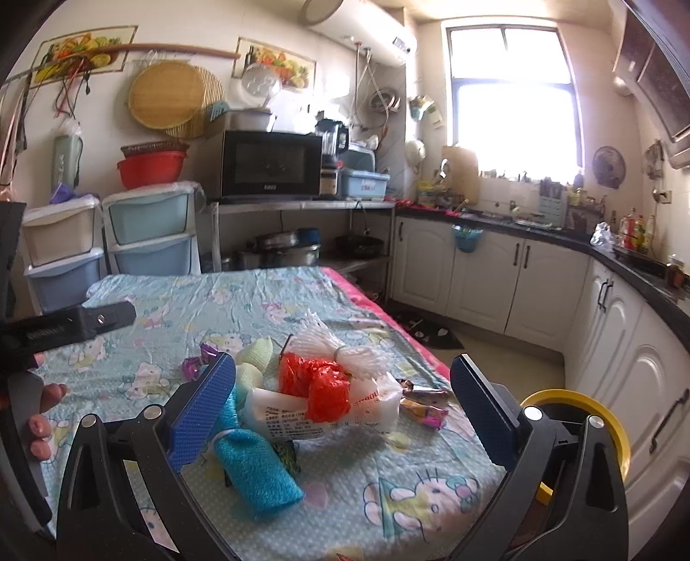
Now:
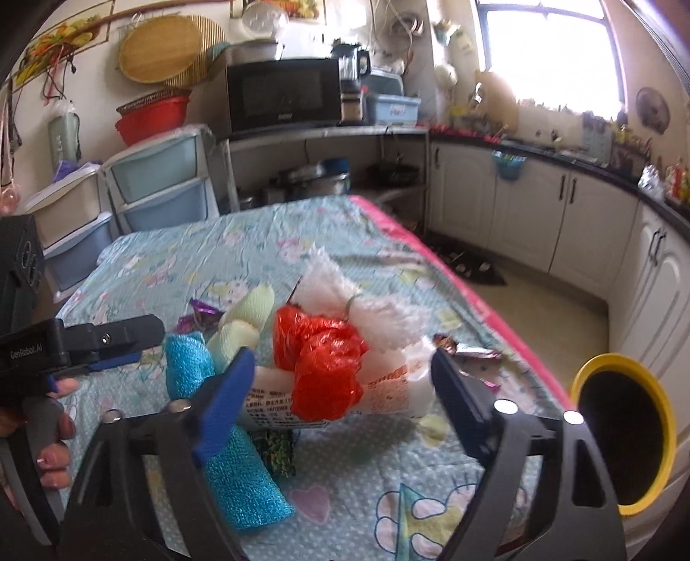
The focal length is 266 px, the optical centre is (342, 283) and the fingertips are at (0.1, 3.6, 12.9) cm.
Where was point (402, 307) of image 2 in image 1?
[375, 351]
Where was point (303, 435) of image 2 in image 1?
[302, 447]
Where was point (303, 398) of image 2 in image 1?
[316, 404]
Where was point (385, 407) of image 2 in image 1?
[364, 419]
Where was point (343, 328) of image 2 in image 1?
[336, 365]
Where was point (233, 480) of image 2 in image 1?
[261, 470]
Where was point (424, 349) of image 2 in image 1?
[390, 382]
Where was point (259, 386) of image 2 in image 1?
[274, 406]
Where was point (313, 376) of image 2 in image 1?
[323, 390]
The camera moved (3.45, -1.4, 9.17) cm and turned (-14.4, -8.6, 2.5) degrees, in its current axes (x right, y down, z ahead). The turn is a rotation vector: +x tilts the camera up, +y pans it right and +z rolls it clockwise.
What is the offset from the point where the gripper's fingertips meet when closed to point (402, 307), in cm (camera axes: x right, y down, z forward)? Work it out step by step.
Same point in image 1: (375, 351)
Lens distortion: too large to triangulate
Estimated depth ≈ 15.2 cm
Right of the camera = (x - centre x) × depth / focal length = (402 - 342) × 15.2 / 266 = 3.4 cm
Down from the camera = (y - centre y) × depth / focal length = (307 - 283) × 15.2 / 266 = 1.4 cm
Offset = (right, down, depth) - fingertips = (3.4, 1.4, 15.2) - (0.1, 3.6, 12.9) = (3.3, -2.2, 2.3) cm
Would closing now pinch that exact spot? no
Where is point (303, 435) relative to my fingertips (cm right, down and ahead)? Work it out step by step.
Same point in image 1: (302, 447)
Lens distortion: too large to triangulate
Estimated depth ≈ 19.1 cm
Right of the camera ≈ -3.2 cm
Down from the camera ≈ 12.6 cm
Offset = (right, down, depth) - fingertips = (-3.2, 12.6, 19.1) - (0.1, 3.6, 12.9) = (-3.3, 9.0, 6.2) cm
Would closing now pinch that exact spot? no
